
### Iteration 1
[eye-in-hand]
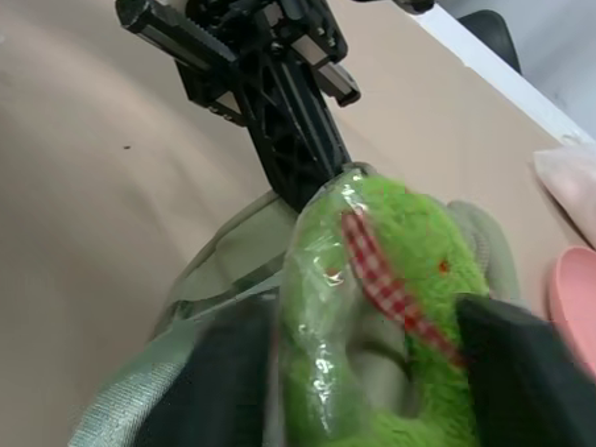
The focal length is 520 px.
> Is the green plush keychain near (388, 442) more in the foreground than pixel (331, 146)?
Yep.

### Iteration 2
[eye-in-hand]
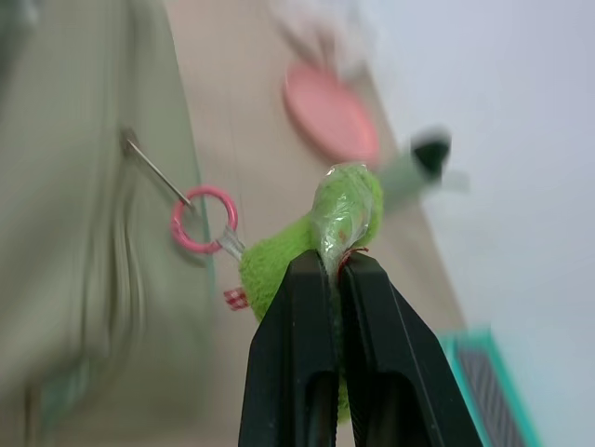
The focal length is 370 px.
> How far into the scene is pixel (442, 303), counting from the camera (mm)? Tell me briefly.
About 552 mm from the camera.
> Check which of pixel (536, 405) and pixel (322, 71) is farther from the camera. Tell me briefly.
Pixel (322, 71) is deeper.
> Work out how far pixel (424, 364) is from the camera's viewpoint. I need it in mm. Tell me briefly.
62 mm from the camera.
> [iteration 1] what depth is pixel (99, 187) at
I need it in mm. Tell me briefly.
I'd estimate 277 mm.
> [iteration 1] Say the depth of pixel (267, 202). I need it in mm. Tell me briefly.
Somewhere near 176 mm.
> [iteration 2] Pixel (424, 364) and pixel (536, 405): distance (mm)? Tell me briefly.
Around 539 mm.
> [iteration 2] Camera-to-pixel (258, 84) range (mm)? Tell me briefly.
That's 508 mm.
